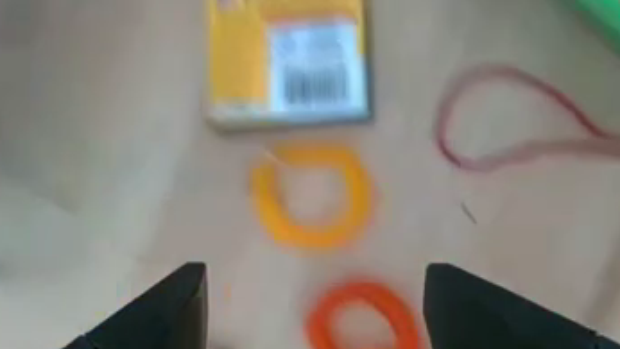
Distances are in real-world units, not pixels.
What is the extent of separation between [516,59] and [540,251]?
0.078m

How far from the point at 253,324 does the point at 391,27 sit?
14.6cm

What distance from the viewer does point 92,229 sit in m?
0.287

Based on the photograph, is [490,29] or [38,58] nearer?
[490,29]

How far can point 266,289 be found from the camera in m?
0.263

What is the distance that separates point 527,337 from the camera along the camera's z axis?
76 millimetres

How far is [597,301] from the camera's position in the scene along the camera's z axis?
0.232m

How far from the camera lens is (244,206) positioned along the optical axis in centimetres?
26.7

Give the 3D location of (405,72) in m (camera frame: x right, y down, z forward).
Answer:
(0.040, -0.044, 0.253)

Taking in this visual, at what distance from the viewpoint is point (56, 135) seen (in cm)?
29.5

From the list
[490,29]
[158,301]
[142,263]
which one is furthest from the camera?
[142,263]

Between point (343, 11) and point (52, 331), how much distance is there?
21.5cm

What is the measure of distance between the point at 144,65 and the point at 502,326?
0.243 m

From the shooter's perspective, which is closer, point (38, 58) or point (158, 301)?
point (158, 301)

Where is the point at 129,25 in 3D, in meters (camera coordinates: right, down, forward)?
(-0.091, -0.075, 0.286)

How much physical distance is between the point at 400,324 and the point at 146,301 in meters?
0.181

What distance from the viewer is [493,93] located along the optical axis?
24.4 cm

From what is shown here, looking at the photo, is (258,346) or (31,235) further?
(31,235)

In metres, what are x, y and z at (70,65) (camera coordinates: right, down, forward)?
(-0.125, -0.057, 0.294)

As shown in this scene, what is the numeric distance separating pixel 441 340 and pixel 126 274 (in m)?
0.216

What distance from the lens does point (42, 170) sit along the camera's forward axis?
0.296m

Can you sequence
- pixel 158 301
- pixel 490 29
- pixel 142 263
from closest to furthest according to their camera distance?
1. pixel 158 301
2. pixel 490 29
3. pixel 142 263

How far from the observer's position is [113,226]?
0.284 meters
